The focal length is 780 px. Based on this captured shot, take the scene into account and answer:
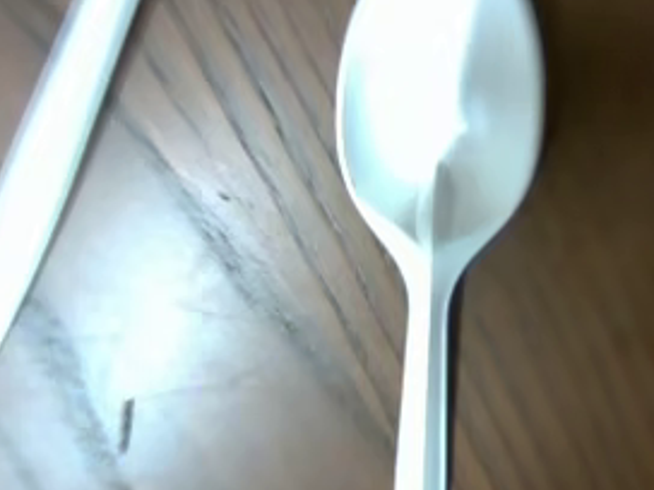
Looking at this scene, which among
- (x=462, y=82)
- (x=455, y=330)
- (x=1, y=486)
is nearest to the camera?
(x=462, y=82)

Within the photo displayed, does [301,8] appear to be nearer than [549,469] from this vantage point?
Yes

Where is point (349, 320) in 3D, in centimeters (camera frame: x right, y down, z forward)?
(0.6, 1.7, 17.1)

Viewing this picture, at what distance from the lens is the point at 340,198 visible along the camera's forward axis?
0.537ft

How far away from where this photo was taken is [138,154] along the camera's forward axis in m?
0.17

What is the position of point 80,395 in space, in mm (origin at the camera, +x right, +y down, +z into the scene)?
(-55, 35, 186)

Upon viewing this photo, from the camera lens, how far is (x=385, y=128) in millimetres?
151

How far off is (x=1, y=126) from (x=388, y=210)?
8.1 cm

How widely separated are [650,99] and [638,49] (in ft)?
0.03

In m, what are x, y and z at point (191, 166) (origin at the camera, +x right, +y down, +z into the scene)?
(-0.027, -0.016, 0.167)

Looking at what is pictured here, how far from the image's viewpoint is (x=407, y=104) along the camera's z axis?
14.8cm

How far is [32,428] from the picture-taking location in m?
0.19

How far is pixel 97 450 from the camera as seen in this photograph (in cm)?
19.0

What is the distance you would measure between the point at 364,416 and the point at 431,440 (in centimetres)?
1.6

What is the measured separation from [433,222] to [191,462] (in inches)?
3.28

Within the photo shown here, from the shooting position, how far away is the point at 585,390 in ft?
0.55

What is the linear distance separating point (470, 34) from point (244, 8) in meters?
0.04

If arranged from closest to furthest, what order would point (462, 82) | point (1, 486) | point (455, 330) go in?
point (462, 82)
point (455, 330)
point (1, 486)

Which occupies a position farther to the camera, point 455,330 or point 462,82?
point 455,330

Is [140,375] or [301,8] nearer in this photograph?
[301,8]

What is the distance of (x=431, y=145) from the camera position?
0.493ft

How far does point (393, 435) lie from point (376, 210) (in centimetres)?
5.5

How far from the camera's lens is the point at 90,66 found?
161 millimetres
